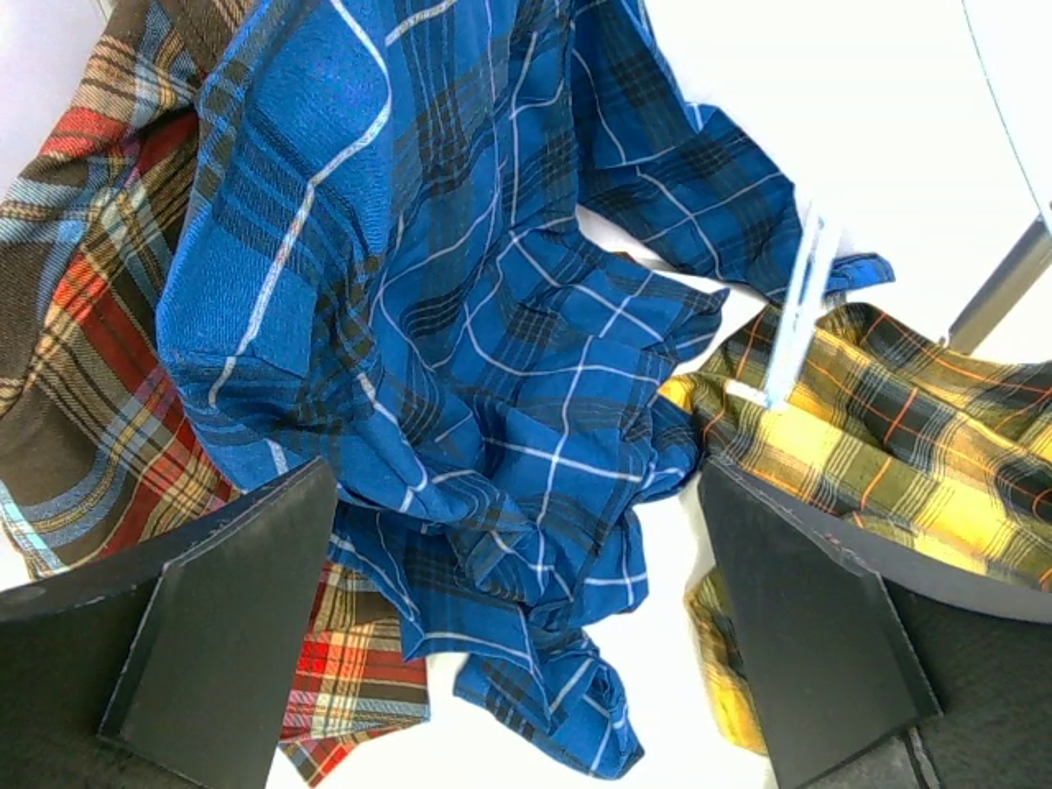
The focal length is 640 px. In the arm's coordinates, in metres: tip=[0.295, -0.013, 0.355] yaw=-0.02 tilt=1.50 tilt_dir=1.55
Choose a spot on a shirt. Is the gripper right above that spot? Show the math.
Shirt: at (914, 439)
Where the gripper would land: (507, 735)
Gap right in the image ≈ 0.302 m
Gap up in the image ≈ 0.190 m
Image right, in the arm's axes = (cos(yaw), sin(yaw)) = (cos(-0.02), sin(-0.02)) = (1.000, -0.020)
Image up, in the arm's axes = (-sin(yaw), cos(yaw)) = (0.020, 1.000)
Move = gap right * image right + gap up * image up = 0.302 * (1.000, -0.020) + 0.190 * (0.020, 1.000) = (0.306, 0.184) m
Goal = tip + move = (0.295, -0.013) + (0.306, 0.184) = (0.601, 0.171) m
Length of the move = sqrt(0.306^2 + 0.184^2) = 0.357 m
Lined up (within 0.02 m)? 0.357 >= 0.02, so no
